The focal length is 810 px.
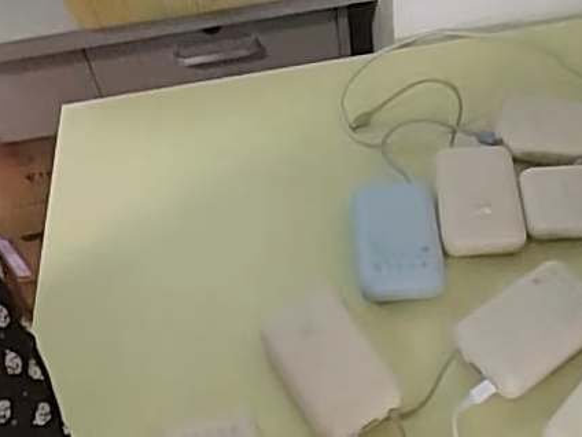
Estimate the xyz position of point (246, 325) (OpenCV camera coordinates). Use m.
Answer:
(-0.039, 0.092, 0.704)

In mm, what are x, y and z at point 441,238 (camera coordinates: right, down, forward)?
(114, 15, 611)

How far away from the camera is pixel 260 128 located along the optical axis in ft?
2.541

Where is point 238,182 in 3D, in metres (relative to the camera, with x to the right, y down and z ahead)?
(-0.050, -0.034, 0.769)

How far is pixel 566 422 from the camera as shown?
50.1 cm

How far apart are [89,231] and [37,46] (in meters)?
0.275

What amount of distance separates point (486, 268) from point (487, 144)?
113mm

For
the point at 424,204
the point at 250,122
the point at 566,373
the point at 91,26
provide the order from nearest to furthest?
the point at 566,373, the point at 424,204, the point at 250,122, the point at 91,26

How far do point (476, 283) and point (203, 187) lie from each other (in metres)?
0.299

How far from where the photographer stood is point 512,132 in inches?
26.26

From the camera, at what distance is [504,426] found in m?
0.511

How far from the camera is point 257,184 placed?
2.510 feet

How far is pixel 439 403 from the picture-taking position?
53.1cm

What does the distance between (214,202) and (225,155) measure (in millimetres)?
46

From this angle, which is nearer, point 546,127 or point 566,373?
point 566,373

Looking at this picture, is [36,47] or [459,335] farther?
[36,47]

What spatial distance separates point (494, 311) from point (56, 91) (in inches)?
25.81

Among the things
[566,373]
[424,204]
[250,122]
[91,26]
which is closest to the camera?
[566,373]

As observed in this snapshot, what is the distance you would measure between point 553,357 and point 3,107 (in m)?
0.773

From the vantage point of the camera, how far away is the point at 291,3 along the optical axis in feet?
2.932

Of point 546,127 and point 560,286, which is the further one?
point 546,127

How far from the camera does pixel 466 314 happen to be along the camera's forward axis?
1.853 feet

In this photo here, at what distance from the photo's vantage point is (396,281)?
0.583 metres
